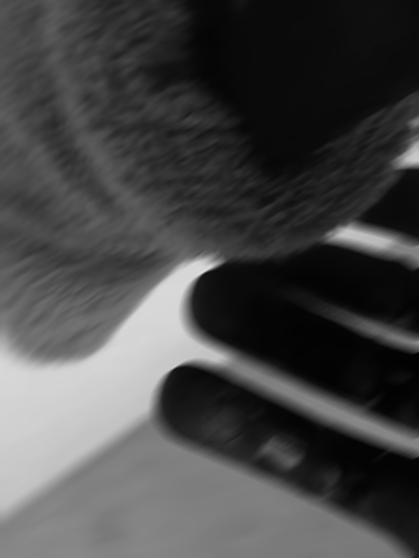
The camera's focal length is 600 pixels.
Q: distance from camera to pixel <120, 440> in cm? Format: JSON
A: {"result_cm": 65.7}
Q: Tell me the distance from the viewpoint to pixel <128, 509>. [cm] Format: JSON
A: {"result_cm": 64.0}
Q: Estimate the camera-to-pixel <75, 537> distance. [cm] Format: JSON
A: {"result_cm": 62.4}
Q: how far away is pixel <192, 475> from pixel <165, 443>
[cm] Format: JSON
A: {"result_cm": 4.4}
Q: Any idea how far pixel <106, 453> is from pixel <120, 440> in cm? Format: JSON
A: {"result_cm": 2.2}
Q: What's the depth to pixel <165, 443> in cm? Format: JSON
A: {"result_cm": 67.5}
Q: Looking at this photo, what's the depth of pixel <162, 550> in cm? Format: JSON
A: {"result_cm": 62.5}
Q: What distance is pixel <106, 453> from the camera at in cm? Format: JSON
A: {"result_cm": 65.7}
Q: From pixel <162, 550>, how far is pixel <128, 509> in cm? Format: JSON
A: {"result_cm": 5.2}
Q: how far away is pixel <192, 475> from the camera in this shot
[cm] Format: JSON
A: {"result_cm": 66.1}
